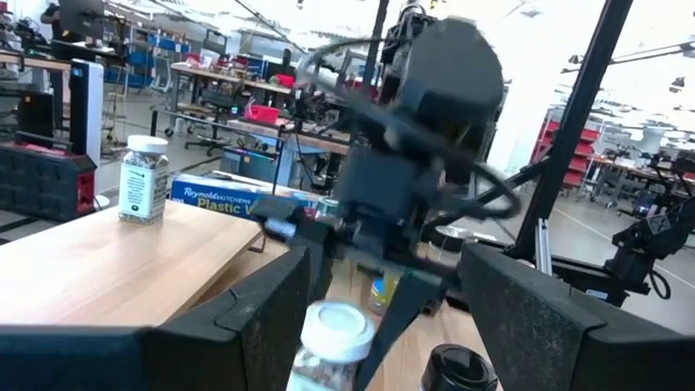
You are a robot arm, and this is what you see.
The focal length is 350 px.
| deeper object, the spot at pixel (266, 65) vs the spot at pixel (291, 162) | spot at pixel (266, 65) |
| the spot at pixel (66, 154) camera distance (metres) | 2.03 |
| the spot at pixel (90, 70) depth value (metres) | 2.20 |
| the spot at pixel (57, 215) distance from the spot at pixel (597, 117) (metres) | 5.54 |
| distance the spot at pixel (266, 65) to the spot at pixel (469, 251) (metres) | 4.82 |
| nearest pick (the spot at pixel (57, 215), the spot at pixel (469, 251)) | spot at pixel (469, 251) |
